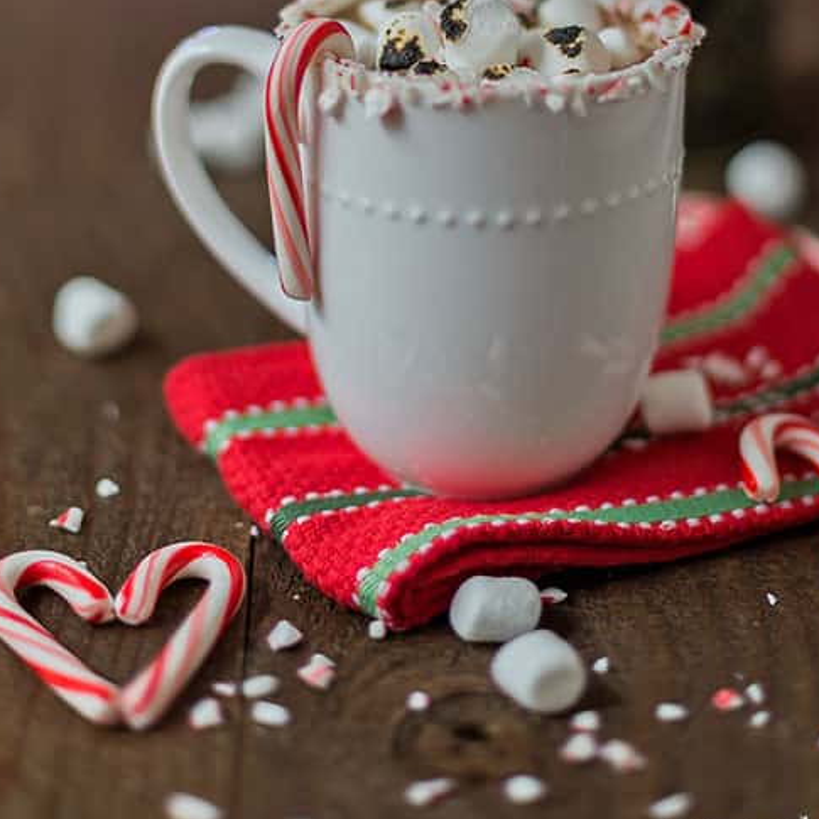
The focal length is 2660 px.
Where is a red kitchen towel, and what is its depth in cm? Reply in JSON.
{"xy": [639, 473], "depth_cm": 62.8}
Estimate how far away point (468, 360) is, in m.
0.595
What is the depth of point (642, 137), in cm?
59.5
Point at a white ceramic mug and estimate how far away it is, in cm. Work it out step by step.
Location: (463, 242)
Endpoints: (250, 29), (630, 414)
Apparent size = √((630 − 250)² + (414 − 29)²) = 541 px
Real size ≈ 12.1 cm
Depth = focal length × real size ÷ apparent size = 2660 × 12.1 ÷ 541 = 59.5 cm
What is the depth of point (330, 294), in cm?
60.6
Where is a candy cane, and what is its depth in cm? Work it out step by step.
Location: (289, 146)
Endpoints: (286, 294), (309, 17)
Apparent size = √((309 − 286)² + (294 − 17)²) = 278 px
Real size ≈ 6.2 cm
Depth = focal length × real size ÷ apparent size = 2660 × 6.2 ÷ 278 = 59.3 cm
